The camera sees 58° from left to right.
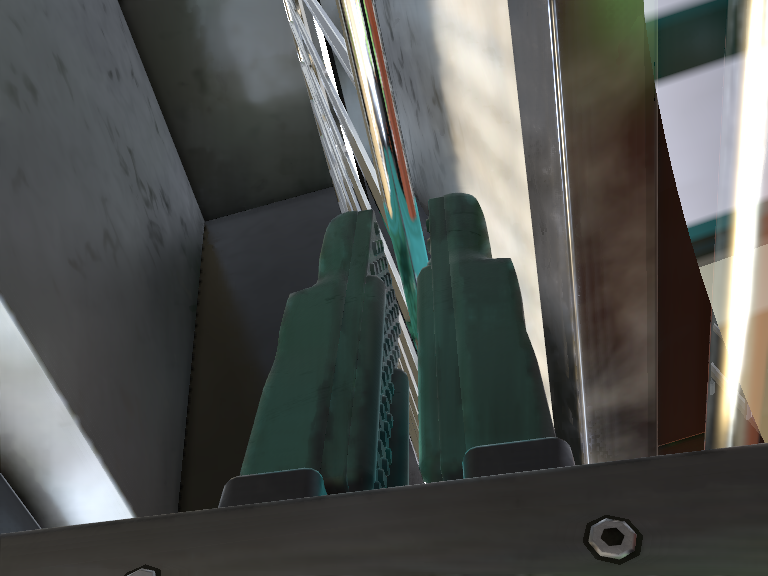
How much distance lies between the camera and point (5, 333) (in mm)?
291

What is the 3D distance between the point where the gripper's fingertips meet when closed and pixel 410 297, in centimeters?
2.0

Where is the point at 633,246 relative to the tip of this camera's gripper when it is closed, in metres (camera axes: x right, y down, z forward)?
(0.079, -0.008, 0.083)

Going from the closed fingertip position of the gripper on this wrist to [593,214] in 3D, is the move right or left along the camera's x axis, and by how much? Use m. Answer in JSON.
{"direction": "right", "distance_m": 0.063}

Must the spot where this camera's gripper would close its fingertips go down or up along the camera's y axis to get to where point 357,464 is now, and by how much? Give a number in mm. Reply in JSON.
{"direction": "down", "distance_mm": 29}

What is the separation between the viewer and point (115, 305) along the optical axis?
41.4 cm

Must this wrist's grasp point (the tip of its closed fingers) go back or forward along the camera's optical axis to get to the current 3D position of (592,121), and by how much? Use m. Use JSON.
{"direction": "forward", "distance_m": 0.057}

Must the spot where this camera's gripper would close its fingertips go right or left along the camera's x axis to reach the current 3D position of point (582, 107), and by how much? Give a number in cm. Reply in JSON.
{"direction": "right", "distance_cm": 5.3}

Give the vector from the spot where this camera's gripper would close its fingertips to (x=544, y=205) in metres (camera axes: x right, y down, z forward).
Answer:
(0.051, -0.023, 0.095)

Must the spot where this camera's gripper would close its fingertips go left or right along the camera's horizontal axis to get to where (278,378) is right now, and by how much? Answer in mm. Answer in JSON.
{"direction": "left", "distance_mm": 22}

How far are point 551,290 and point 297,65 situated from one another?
0.53 m

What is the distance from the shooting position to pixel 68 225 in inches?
14.79

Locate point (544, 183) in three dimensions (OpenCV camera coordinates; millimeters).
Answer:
(56, -37, 241)

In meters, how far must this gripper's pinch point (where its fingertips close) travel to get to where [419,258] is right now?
0.02

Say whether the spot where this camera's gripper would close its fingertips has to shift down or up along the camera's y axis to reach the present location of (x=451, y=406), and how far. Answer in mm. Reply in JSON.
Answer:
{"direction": "down", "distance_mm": 22}

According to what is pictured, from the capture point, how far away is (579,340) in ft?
0.83

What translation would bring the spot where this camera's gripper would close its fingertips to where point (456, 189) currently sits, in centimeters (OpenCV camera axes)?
(4.5, -6.4, 33.8)

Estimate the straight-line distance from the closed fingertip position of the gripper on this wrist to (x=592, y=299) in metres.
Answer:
0.12

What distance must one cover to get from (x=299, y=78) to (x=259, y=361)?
1.102 feet

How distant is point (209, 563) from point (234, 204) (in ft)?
2.44
